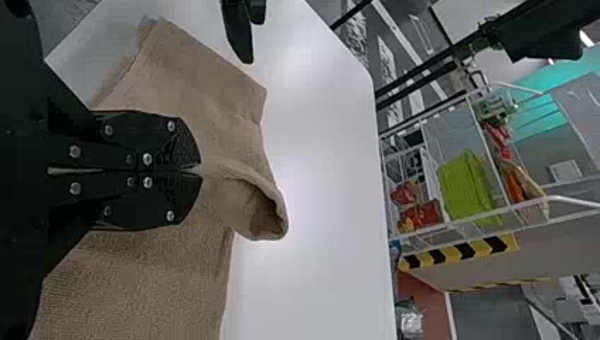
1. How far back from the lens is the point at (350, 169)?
Approx. 24.6 in.
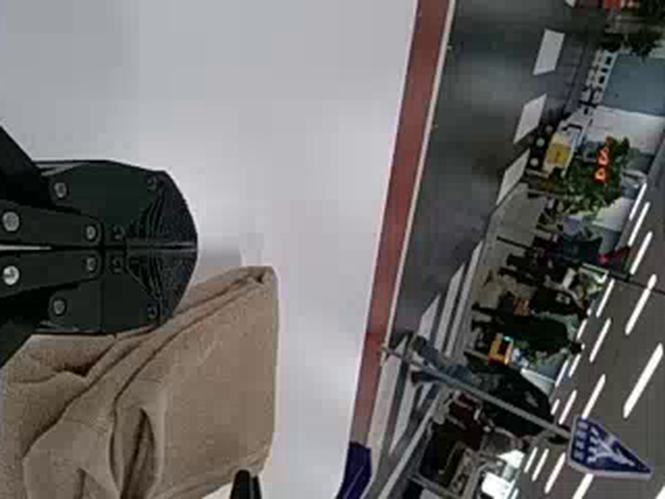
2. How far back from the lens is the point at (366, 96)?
Approx. 18.4 in.
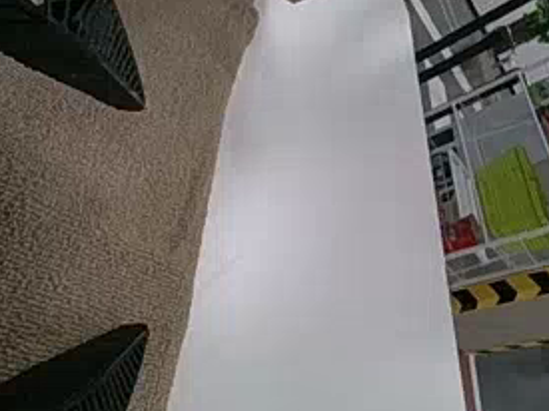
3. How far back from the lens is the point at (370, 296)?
Approx. 14.3 in.
